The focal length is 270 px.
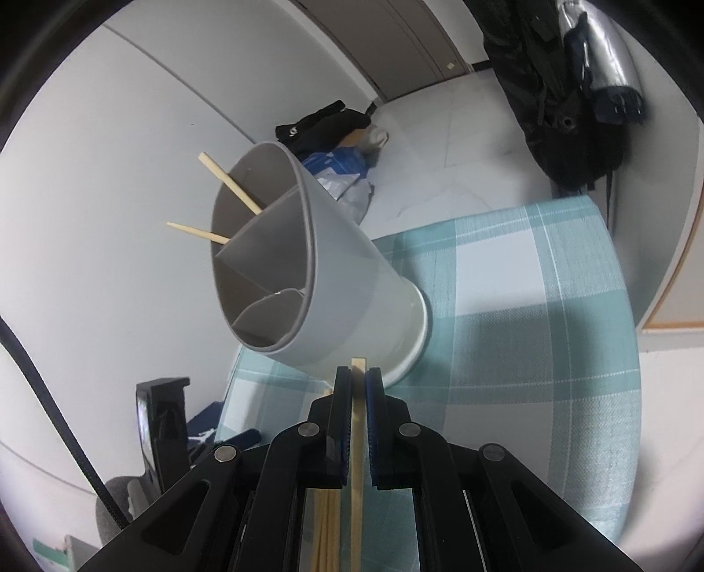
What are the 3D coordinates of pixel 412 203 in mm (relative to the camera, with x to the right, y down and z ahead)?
(210, -400, 1004)

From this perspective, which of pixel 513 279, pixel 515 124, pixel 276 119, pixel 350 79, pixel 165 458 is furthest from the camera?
pixel 350 79

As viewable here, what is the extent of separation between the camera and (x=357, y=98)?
1815 millimetres

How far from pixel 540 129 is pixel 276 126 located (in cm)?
143.7

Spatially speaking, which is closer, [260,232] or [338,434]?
[338,434]

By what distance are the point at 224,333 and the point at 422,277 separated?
101.8cm

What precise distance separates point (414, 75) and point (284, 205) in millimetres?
2458

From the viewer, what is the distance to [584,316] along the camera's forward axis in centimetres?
13.9

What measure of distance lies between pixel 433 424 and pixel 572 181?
418 millimetres

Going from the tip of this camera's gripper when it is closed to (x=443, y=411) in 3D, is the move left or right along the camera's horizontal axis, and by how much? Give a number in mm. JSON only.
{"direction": "right", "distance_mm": 58}

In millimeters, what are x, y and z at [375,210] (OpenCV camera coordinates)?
(71, -410, 1129)

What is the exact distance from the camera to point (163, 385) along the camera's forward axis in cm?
13.1

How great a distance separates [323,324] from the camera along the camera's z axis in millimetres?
143

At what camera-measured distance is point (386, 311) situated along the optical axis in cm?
17.4

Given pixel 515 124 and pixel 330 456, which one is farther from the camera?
pixel 515 124

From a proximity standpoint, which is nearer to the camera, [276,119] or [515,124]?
[515,124]

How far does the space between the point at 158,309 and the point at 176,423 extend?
0.941 m

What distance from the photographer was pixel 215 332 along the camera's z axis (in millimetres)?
1009

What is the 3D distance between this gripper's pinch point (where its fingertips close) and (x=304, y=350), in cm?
4.0

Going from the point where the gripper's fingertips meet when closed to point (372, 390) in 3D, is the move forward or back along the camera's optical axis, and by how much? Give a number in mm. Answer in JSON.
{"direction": "back", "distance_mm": 28}

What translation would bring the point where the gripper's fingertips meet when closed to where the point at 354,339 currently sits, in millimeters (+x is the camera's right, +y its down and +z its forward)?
(-4, -16, 33)

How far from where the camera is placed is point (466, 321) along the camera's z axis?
199mm

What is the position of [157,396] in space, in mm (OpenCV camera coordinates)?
(-124, 56, 125)

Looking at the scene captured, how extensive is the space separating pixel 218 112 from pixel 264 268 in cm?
132.7

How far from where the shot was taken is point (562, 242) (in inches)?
6.74

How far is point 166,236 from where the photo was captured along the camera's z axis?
0.830 meters

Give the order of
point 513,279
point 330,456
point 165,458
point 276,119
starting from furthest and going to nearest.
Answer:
point 276,119, point 513,279, point 165,458, point 330,456
